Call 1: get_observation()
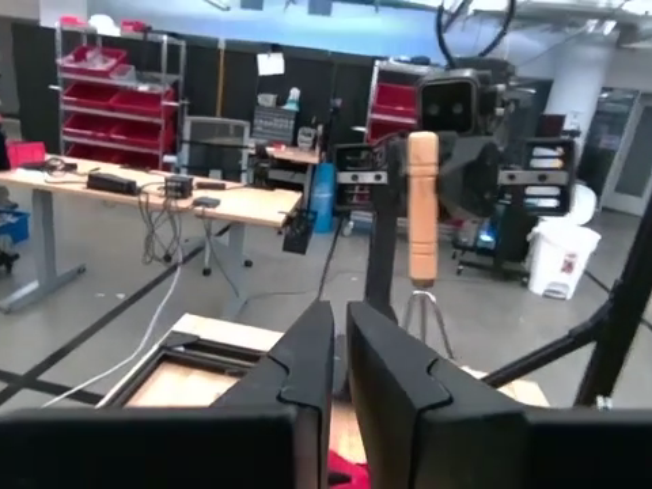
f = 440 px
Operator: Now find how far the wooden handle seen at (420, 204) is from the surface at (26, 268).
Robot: ~11.3 ft
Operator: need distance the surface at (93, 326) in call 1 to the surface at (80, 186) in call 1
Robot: ~2.7 ft
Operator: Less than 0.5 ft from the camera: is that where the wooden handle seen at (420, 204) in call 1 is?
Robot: No
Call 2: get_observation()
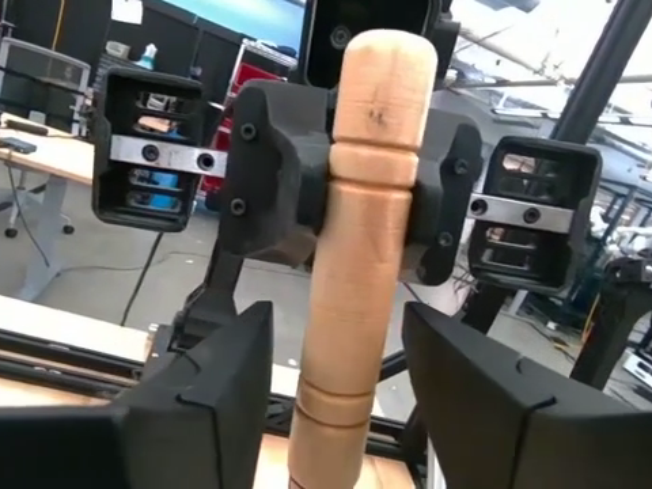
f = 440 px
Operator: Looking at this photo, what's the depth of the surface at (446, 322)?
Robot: ~0.3 ft
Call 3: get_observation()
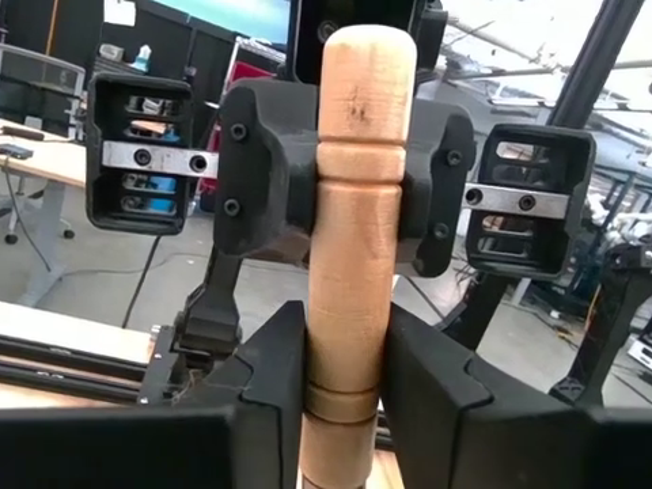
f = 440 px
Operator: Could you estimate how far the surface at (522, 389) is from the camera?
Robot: ~0.2 ft
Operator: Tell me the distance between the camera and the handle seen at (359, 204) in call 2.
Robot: ~0.3 ft
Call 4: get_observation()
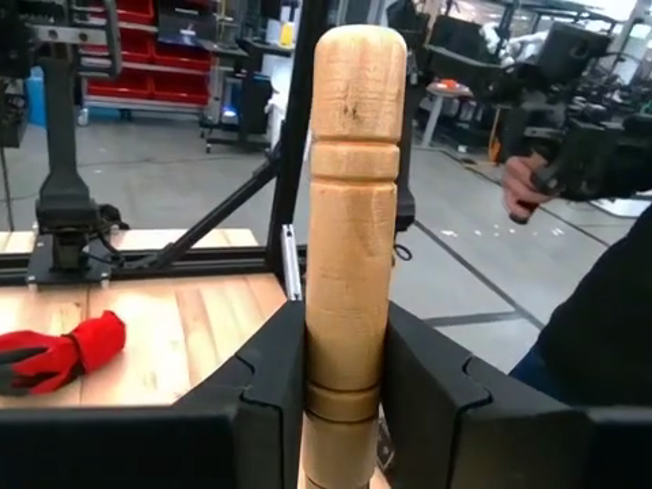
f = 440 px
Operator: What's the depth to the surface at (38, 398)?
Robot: ~1.7 ft
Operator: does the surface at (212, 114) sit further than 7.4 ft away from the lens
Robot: Yes
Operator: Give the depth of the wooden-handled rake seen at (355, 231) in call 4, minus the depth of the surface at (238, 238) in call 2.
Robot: -0.2 ft
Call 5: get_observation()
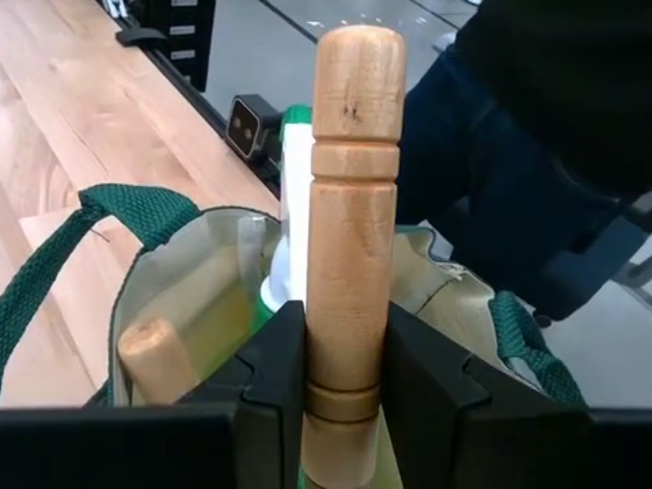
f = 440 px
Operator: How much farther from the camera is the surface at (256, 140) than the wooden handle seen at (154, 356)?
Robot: ~0.9 ft
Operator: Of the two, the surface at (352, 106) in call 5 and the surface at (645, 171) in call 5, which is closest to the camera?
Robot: The surface at (352, 106) in call 5
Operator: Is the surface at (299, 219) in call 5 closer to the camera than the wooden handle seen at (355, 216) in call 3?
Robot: No
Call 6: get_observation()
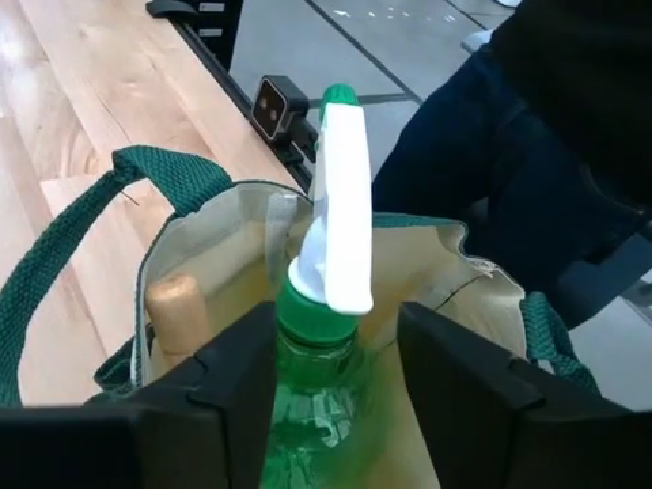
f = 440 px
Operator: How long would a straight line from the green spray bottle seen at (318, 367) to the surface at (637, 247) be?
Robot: ~3.8 ft
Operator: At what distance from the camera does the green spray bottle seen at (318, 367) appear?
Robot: ~0.4 ft
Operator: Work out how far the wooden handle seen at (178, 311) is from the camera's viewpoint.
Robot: ~0.4 ft
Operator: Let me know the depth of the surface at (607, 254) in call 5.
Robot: ~3.4 ft
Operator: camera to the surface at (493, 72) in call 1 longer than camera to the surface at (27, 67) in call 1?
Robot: No
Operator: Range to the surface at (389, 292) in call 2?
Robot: ~0.3 ft
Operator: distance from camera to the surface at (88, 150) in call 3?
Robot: ~0.5 ft
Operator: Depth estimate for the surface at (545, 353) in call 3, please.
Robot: ~13.7 ft
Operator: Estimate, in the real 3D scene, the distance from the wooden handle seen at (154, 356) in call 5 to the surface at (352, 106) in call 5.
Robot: ~0.3 ft
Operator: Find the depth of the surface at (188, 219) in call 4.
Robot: ~9.3 ft
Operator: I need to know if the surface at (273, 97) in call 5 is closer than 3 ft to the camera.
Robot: No
